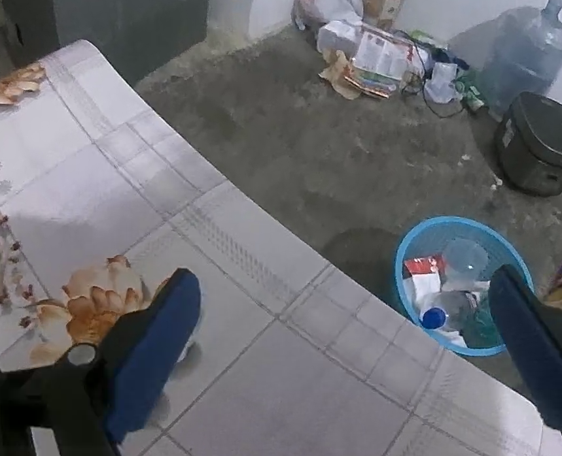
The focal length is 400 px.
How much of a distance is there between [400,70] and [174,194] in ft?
3.538

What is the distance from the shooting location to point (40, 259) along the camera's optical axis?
235 mm

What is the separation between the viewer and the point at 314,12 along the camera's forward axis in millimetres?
1255

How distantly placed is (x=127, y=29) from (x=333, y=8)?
2.408ft

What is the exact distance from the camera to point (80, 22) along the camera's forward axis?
75.6cm

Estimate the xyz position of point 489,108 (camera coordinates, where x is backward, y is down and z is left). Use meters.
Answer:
(-1.199, -0.399, -0.711)

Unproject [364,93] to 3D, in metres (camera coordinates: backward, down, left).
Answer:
(-1.163, -0.411, -0.250)

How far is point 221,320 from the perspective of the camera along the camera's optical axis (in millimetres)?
234

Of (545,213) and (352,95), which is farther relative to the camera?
(352,95)

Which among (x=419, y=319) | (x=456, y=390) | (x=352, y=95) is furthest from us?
(x=352, y=95)

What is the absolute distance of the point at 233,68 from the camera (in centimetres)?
116.4

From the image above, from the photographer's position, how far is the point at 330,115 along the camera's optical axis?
1.093 m

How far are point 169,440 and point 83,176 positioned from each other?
192 millimetres

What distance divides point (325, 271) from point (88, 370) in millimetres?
204

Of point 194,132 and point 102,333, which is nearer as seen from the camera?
point 102,333

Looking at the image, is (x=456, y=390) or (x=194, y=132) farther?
(x=194, y=132)

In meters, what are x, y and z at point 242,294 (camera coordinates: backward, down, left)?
(-0.246, 0.041, 0.024)

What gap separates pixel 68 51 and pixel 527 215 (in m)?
1.101

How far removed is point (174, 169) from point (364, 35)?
1107 millimetres

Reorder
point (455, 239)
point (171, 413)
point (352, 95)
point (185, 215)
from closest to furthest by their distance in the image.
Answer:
point (171, 413) → point (185, 215) → point (455, 239) → point (352, 95)

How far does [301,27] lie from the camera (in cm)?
134.3

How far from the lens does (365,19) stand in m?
1.343

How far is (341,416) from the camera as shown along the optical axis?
208mm
